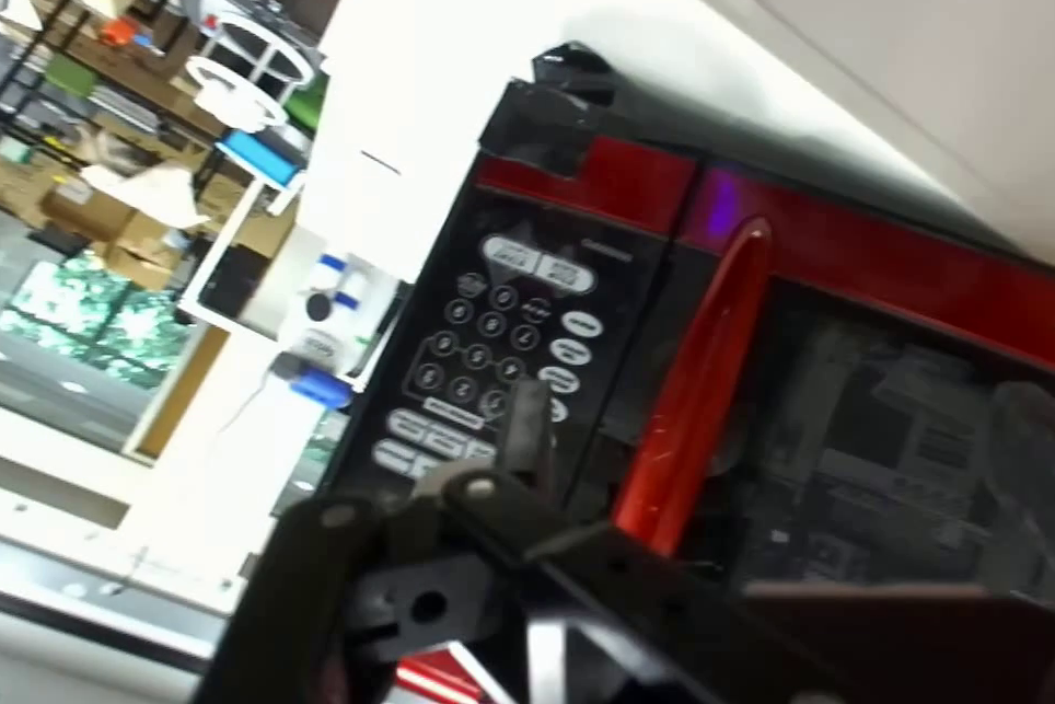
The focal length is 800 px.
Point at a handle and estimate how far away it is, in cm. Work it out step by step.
Location: (697, 385)
Edge pixels: (668, 369), (733, 395)
Size in the image = √((733 − 668)² + (395 − 369)²) = 70 px
Physical size ≈ 2.7 cm
Depth = focal length × physical size ÷ size in the image = 800 × 2.7 ÷ 70 = 30.9 cm
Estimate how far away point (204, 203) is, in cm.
299.4
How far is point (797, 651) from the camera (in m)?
0.075
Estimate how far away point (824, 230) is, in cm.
34.9
